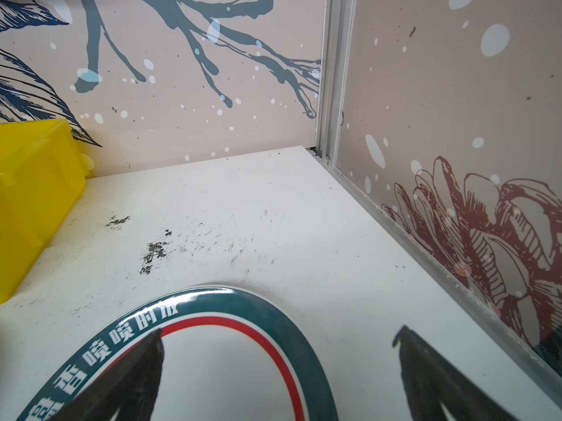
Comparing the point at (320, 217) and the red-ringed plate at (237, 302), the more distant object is the point at (320, 217).
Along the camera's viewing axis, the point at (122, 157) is 16.8 inches out.
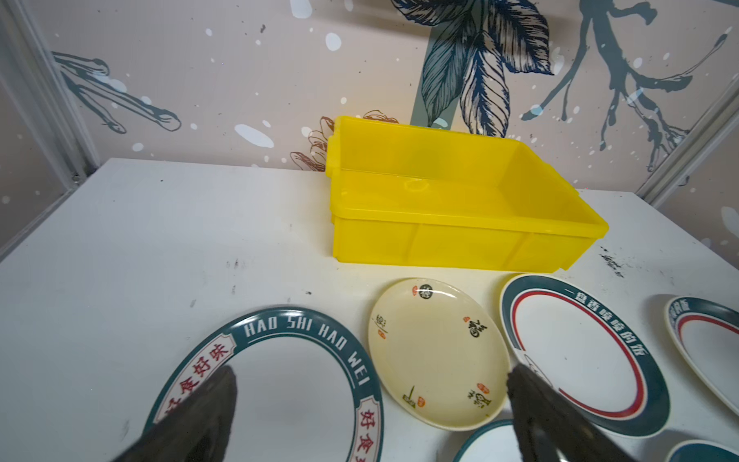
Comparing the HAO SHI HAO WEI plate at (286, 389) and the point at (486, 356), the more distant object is the point at (486, 356).
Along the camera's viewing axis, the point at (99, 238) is 13.3 inches out.
